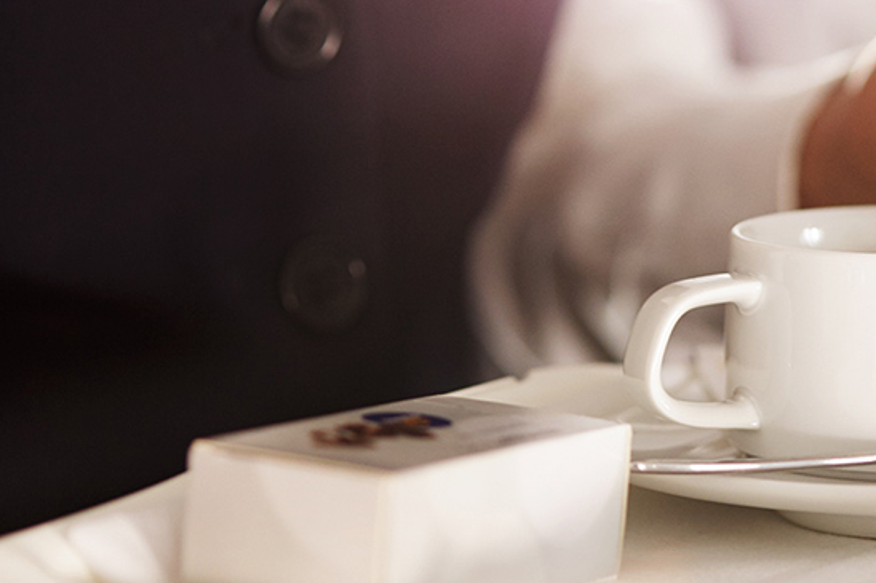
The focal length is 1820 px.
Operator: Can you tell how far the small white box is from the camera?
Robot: 10.9 inches.
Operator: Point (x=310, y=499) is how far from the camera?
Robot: 11.1 inches.
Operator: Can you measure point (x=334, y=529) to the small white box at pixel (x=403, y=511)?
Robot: 0.5 inches.
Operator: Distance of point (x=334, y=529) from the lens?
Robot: 11.1 inches.
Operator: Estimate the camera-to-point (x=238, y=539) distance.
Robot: 11.6 inches.
